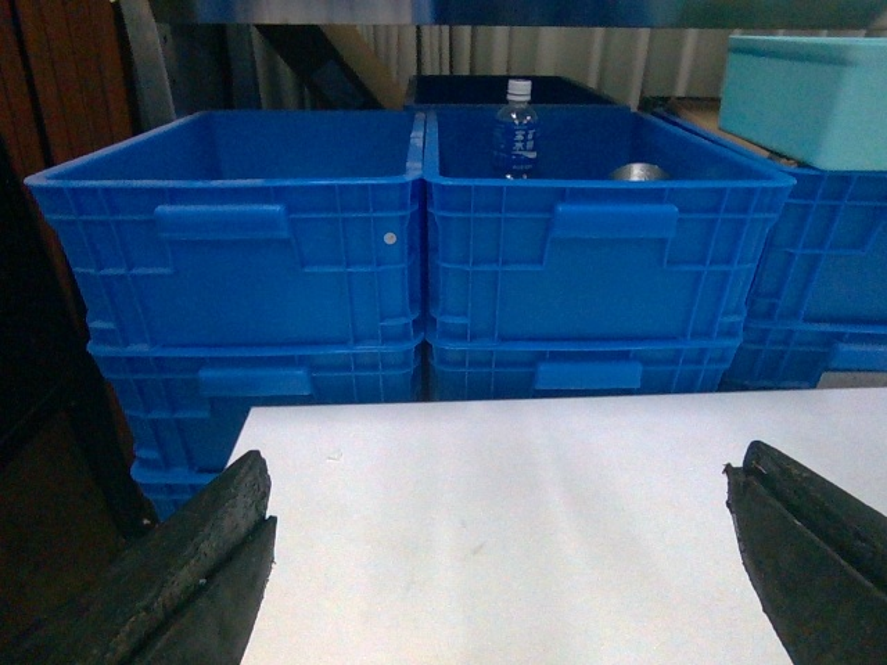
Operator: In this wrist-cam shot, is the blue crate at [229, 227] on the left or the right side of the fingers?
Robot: left
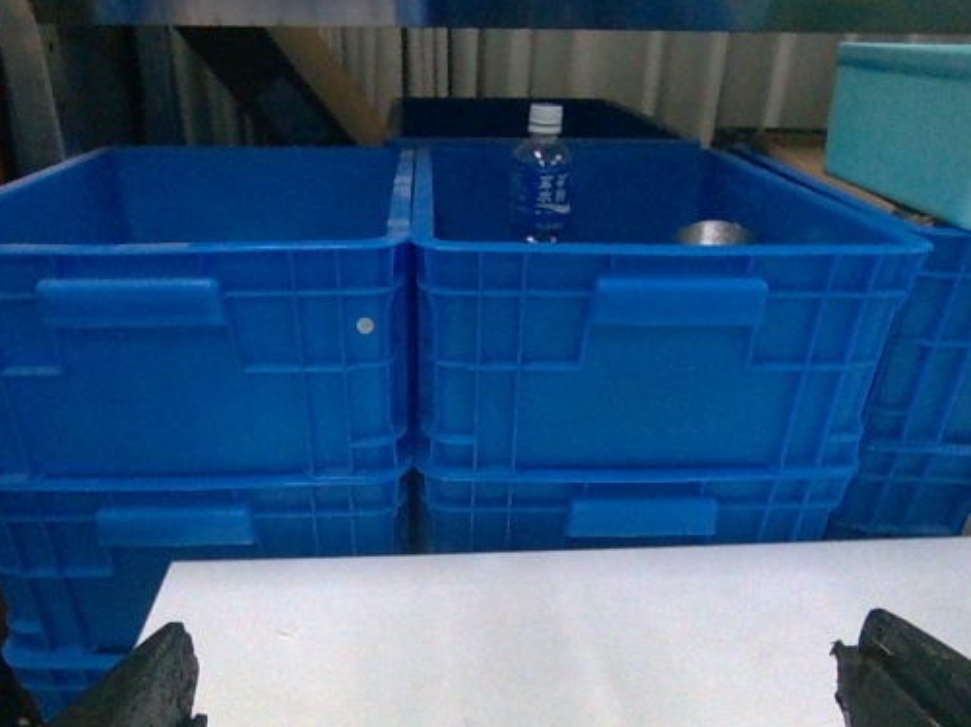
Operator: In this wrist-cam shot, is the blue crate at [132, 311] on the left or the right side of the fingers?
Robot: left
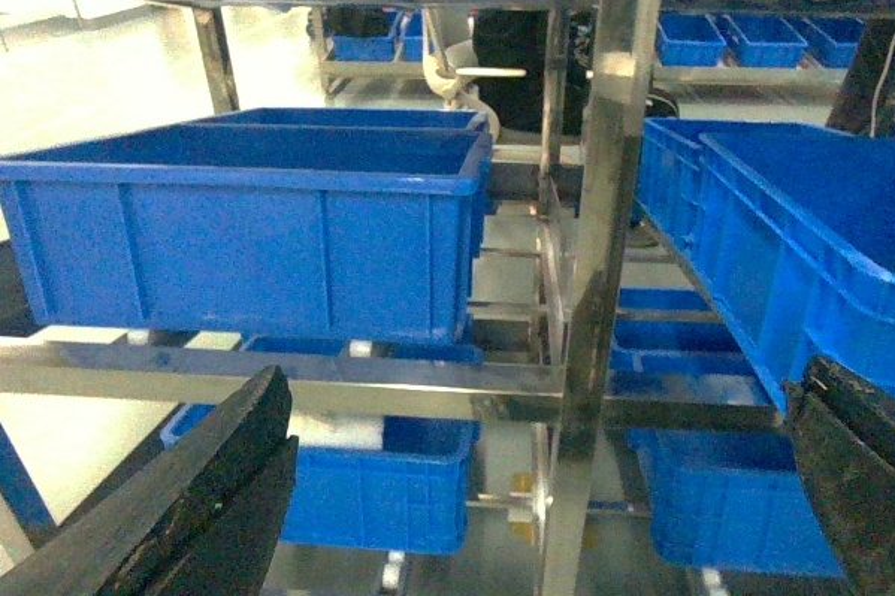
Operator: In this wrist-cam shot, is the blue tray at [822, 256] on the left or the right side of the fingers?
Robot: right
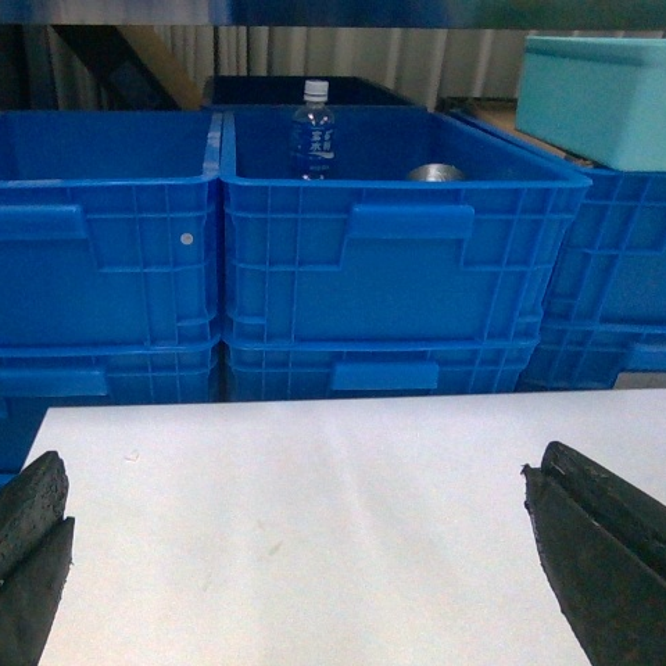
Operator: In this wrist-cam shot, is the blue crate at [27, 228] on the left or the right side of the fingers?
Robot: left
